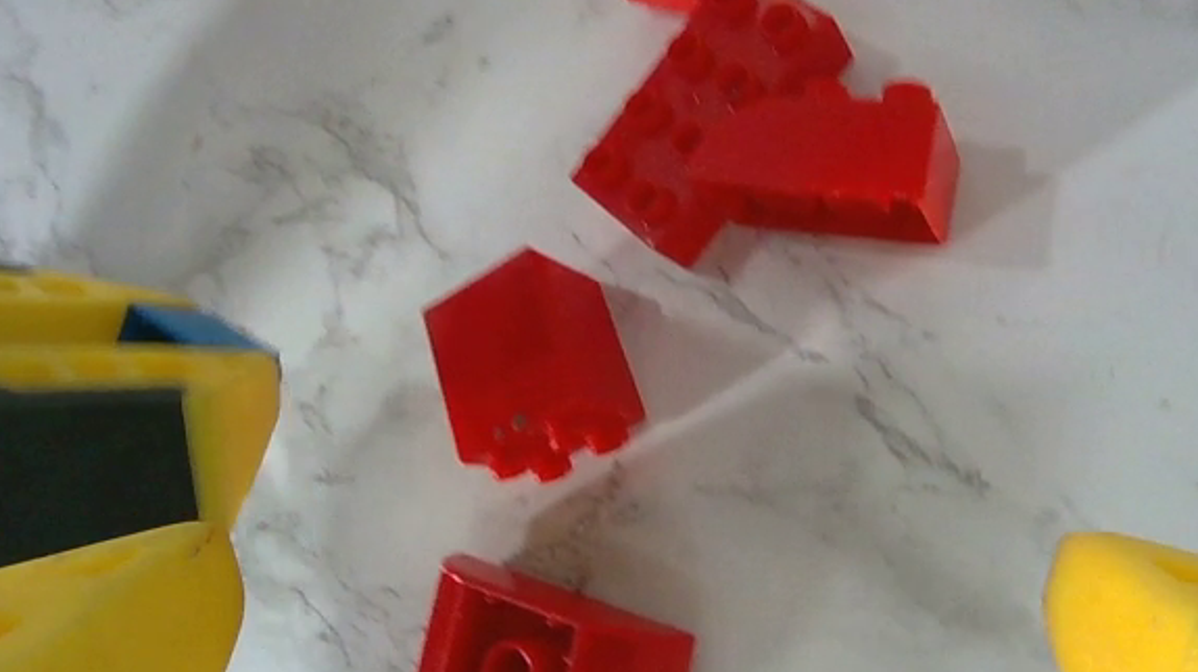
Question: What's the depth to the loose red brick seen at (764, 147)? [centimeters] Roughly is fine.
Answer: 16

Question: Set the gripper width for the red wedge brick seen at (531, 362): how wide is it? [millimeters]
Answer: 43

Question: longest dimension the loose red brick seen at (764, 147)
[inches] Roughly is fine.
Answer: 2

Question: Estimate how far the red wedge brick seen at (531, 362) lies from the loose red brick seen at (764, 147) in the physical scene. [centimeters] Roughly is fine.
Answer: 7

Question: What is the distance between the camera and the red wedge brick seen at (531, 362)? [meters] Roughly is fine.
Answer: 0.17

